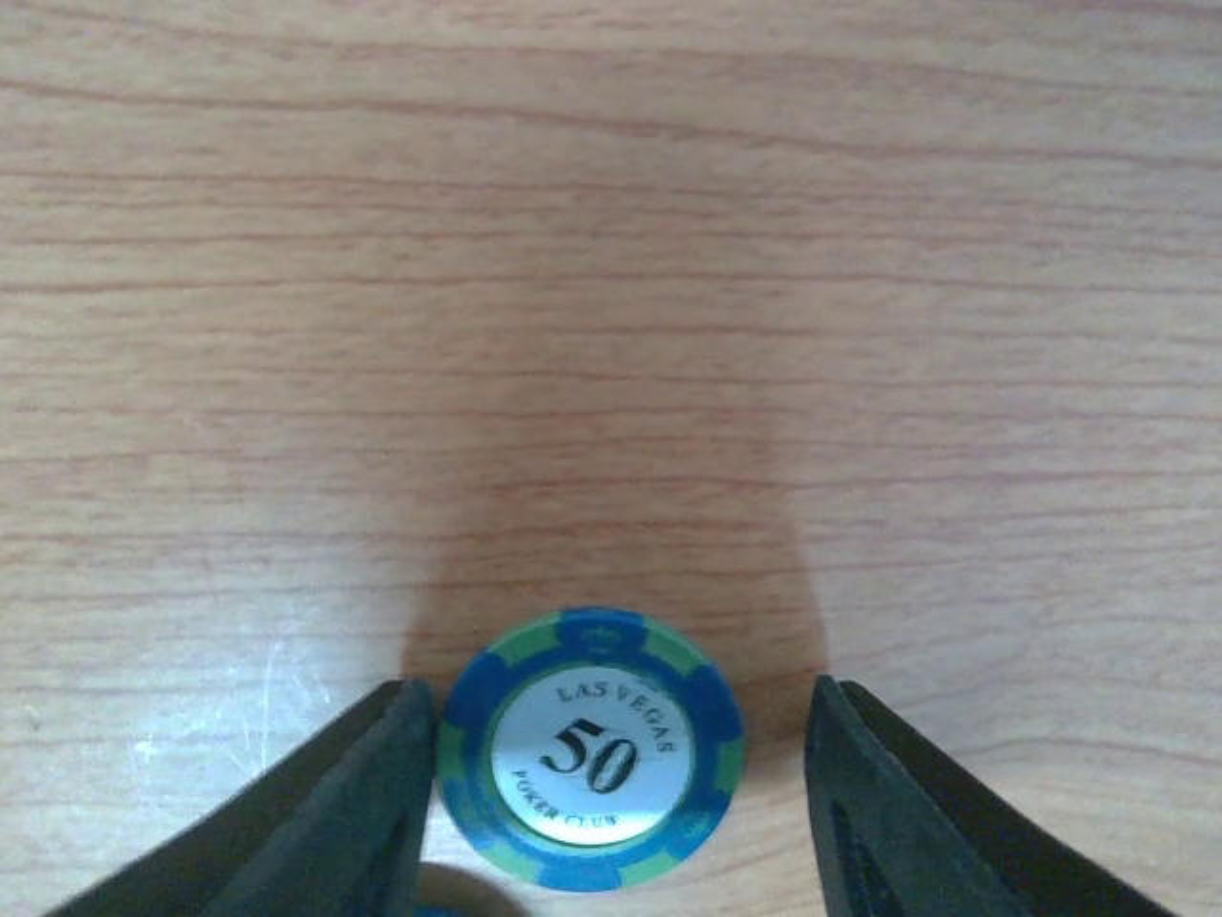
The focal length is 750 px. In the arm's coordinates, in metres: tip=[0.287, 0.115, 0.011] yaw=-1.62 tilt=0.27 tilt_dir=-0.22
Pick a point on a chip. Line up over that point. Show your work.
Chip: pixel (592, 746)
Going straight down, the gripper lands at: (620, 722)
Offset right in the image ≈ -0.004 m
Offset up in the image ≈ -0.002 m
Image right, in the arm's axes = (cos(yaw), sin(yaw)) = (cos(-1.62), sin(-1.62)) = (-0.049, -0.999)
Image up, in the arm's axes = (-sin(yaw), cos(yaw)) = (0.999, -0.049)
Move = offset right · image right + offset up · image up = -0.004 · (-0.049, -0.999) + (-0.002) · (0.999, -0.049) = (-0.002, 0.004) m
Target = tip + move = (0.287, 0.115) + (-0.002, 0.004) = (0.285, 0.119) m
Length of the move = √((-0.002)² + 0.004²) = 0.004 m
Already lined up (within 0.02 m)? 0.004 < 0.02, so yes
